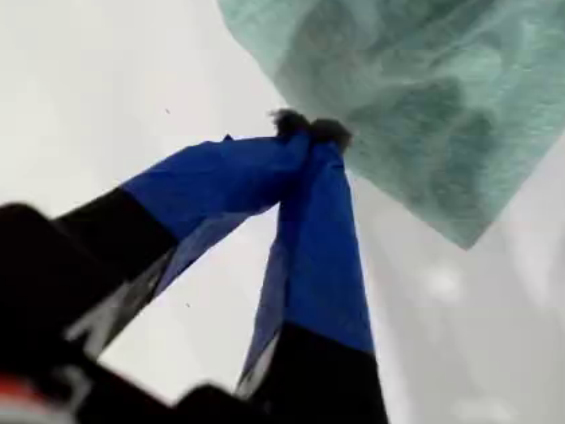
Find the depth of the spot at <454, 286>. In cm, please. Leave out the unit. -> 23.0
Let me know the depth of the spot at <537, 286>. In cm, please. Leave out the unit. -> 21.6
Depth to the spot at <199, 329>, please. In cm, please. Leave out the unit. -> 29.4
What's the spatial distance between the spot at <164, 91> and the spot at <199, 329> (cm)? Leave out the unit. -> 10.5
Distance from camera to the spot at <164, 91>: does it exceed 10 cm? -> yes
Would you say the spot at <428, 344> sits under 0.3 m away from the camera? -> yes
